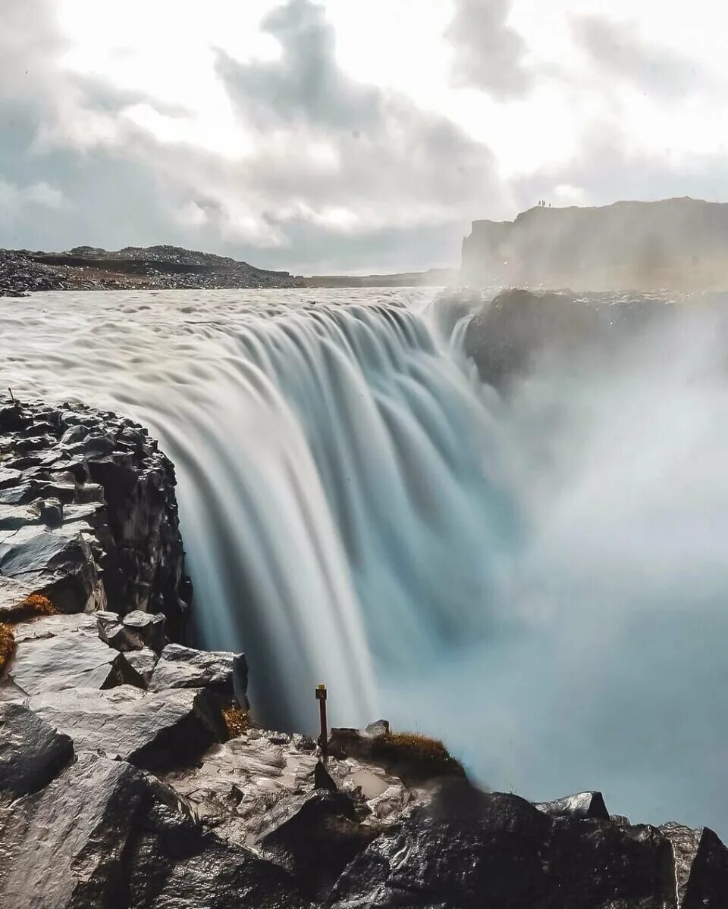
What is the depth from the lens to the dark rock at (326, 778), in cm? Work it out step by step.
Edges: (319, 759), (336, 791)
Real size across the view ≈ 31.4 cm
Size in the image = √((336 − 319)² + (791 − 759)²) = 36 px
Focal length ≈ 620 px
Distance from the camera = focal length × real size / size in the image = 620 × 31.4 / 36 = 540.8 cm
